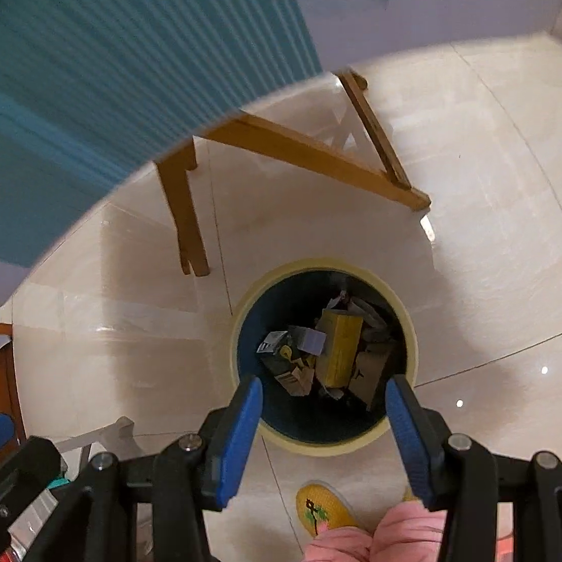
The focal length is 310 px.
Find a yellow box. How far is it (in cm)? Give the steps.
Pixel: (343, 328)
Endpoints: (326, 387), (341, 311)
Apparent size = sqrt((341 - 326)^2 + (387 - 311)^2) = 77 px
Physical size: about 11.9 cm
Distance from the camera = focal length * physical size / apparent size = 310 * 11.9 / 77 = 47.9 cm
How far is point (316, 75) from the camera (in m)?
0.10
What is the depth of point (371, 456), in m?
0.56
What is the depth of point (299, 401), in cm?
48.8
